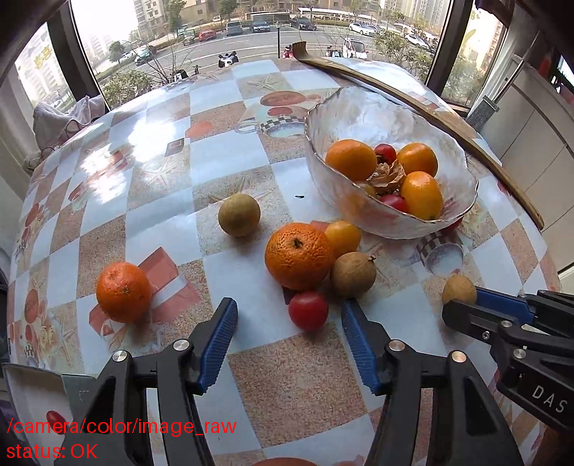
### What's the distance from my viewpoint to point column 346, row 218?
13.1 centimetres

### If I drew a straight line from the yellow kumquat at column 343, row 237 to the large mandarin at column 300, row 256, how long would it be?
3.2 centimetres

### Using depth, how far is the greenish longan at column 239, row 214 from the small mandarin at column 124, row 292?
8.4 centimetres

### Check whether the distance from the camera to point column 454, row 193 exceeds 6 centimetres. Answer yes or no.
yes

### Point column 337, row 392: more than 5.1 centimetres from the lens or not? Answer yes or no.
yes

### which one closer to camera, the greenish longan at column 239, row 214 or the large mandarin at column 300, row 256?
the large mandarin

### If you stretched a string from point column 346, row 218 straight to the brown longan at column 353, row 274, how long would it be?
3.8 centimetres

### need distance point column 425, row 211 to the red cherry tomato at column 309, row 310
9.8 centimetres

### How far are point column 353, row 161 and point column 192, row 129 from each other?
17.2 centimetres

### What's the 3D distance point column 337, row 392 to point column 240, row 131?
22.5 centimetres

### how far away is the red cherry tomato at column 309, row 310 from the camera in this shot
10.7 centimetres

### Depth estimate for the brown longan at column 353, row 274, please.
10.9 centimetres

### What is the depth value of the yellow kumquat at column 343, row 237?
12.3 centimetres

